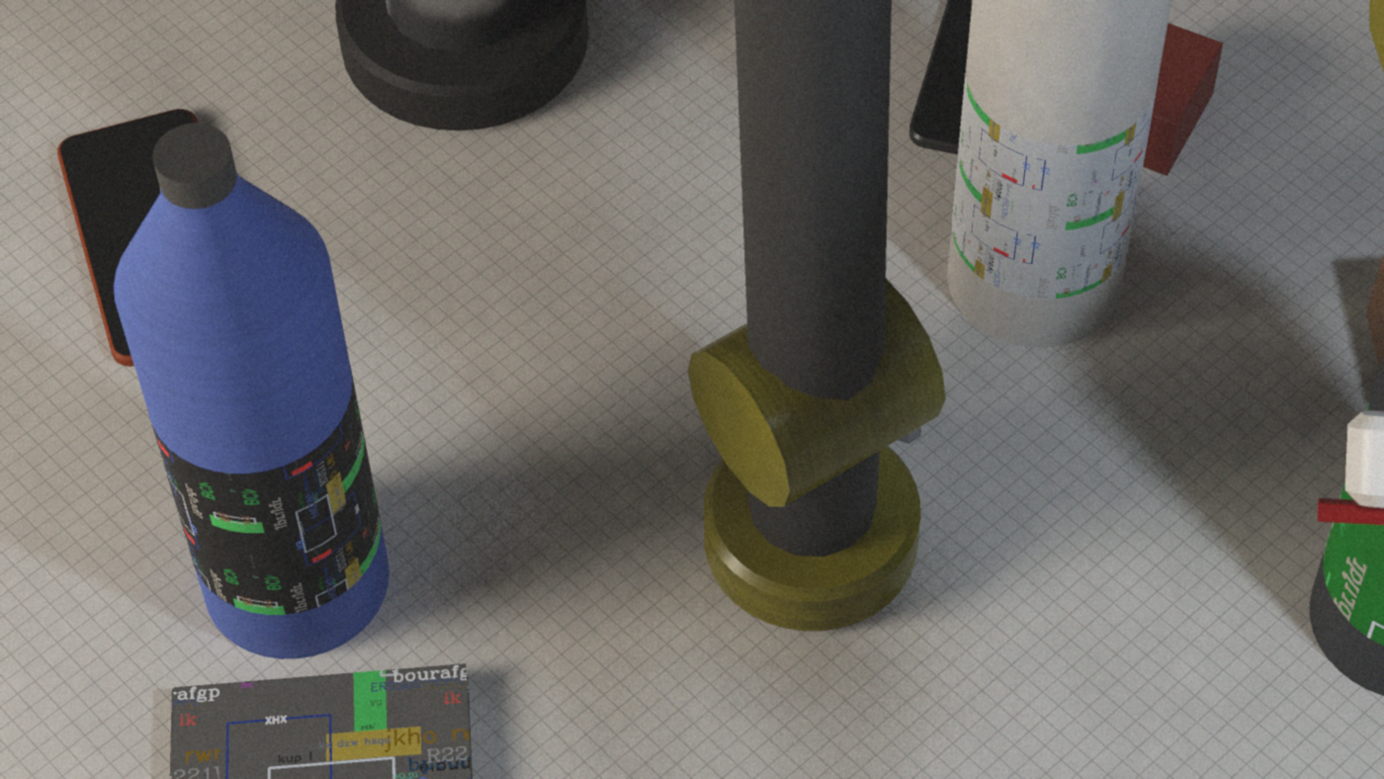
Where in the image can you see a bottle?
[252,403]

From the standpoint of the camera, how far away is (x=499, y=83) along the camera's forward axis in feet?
4.87

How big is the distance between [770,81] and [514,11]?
45.2 cm

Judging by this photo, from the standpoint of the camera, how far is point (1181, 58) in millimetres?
1476

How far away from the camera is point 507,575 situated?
1.35 metres

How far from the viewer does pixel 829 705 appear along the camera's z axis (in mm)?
1306

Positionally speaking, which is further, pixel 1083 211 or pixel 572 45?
pixel 572 45

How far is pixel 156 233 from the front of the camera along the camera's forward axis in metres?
1.12

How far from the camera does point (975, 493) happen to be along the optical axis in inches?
54.01

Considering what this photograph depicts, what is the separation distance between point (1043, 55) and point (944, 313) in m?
0.21

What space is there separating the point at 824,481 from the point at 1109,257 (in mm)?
226

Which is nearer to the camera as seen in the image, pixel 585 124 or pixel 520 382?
pixel 520 382

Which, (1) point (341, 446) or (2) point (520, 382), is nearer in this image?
(1) point (341, 446)

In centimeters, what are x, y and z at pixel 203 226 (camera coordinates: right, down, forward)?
(-19.0, -6.3, 110.9)

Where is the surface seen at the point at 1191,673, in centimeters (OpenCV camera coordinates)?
(23.0, 13.1, 131.3)

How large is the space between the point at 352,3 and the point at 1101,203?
43.0cm

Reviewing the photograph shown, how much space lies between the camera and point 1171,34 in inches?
58.49

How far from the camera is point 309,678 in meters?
1.30
